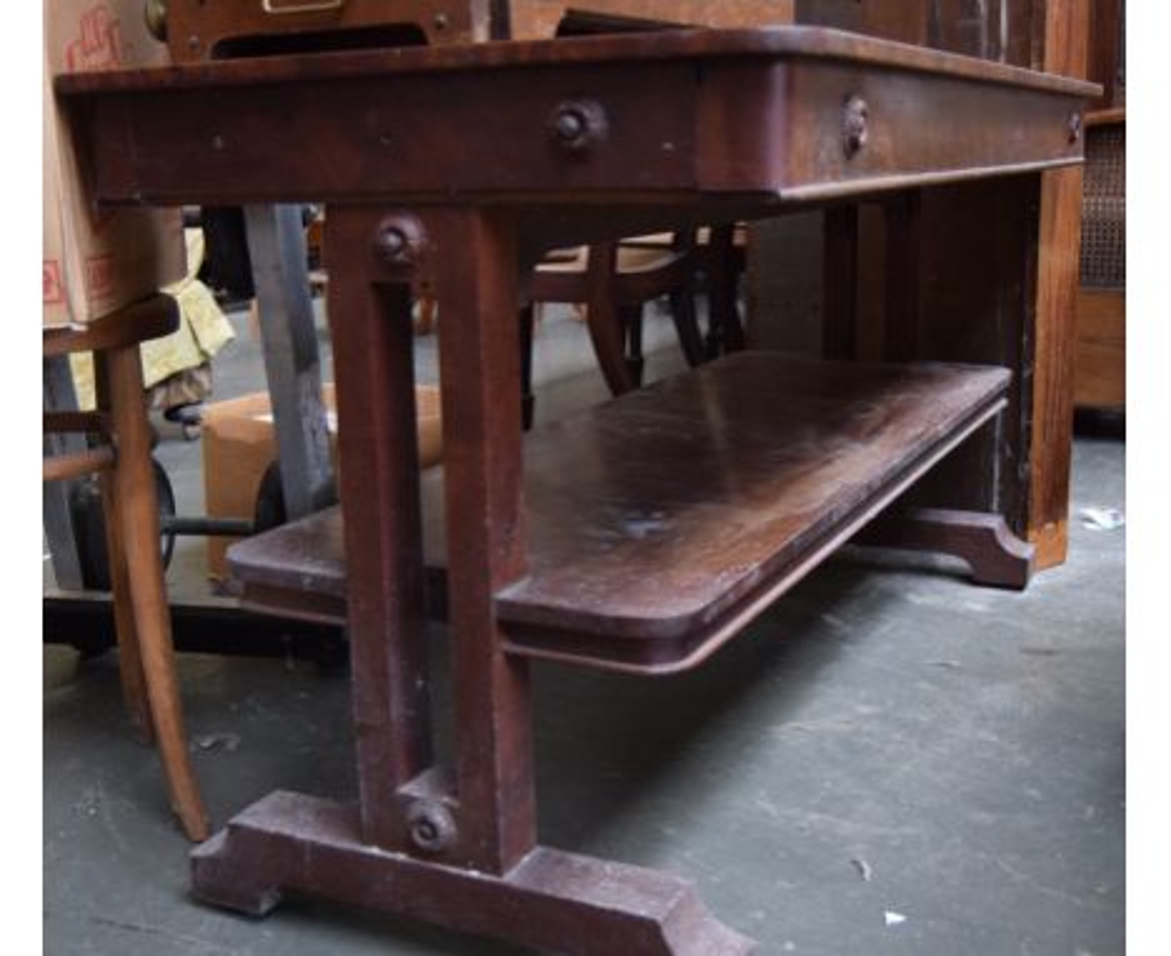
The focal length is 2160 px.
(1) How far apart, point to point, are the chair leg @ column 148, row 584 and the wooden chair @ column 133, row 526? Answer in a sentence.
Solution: The direct distance between the chair leg @ column 148, row 584 and the wooden chair @ column 133, row 526 works out to 0.06 m.
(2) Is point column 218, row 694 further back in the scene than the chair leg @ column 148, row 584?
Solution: Yes.
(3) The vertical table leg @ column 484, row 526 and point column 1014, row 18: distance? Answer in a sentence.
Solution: Between the vertical table leg @ column 484, row 526 and point column 1014, row 18, the distance is 1.36 m.
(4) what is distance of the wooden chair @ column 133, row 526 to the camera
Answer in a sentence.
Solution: In this image, the depth of the wooden chair @ column 133, row 526 is roughly 2.06 m.
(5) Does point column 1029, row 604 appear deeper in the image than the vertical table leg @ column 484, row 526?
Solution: Yes.
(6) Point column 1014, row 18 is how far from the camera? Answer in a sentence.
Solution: The estimated depth of point column 1014, row 18 from the camera is 2.78 m.
